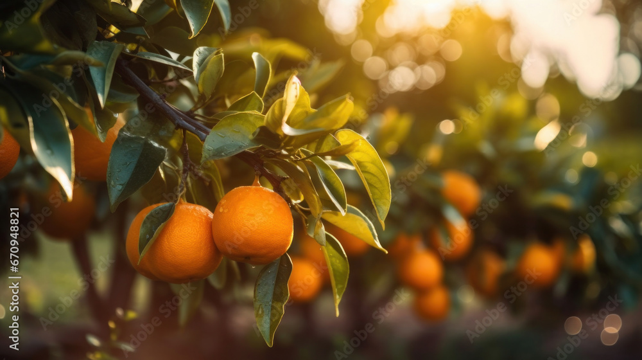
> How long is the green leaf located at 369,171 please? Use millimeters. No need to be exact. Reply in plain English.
88 millimetres.
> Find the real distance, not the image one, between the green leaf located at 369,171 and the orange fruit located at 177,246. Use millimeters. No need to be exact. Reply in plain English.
Around 169 millimetres.
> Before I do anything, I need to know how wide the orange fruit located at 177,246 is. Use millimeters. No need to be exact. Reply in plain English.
Around 72 millimetres across.
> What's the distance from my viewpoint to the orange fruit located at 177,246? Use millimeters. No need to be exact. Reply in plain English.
Approximately 485 millimetres.
